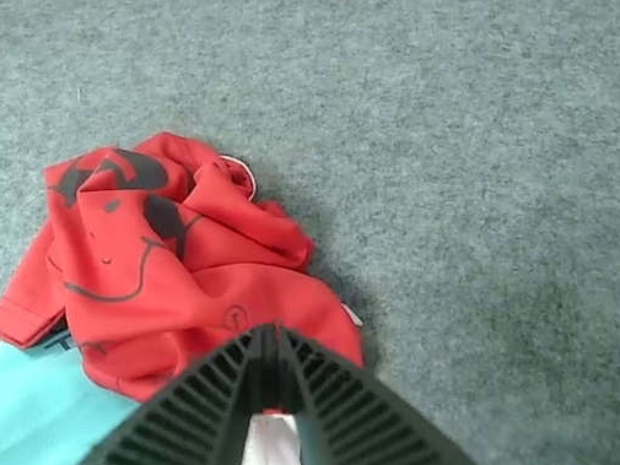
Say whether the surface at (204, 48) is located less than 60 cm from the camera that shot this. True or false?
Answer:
true
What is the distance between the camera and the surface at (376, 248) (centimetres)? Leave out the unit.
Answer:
32.1
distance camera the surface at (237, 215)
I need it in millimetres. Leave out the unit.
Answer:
272
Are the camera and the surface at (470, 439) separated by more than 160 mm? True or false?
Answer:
true
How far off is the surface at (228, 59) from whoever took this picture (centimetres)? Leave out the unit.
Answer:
40.1
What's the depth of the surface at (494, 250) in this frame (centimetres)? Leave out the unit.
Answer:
30.8
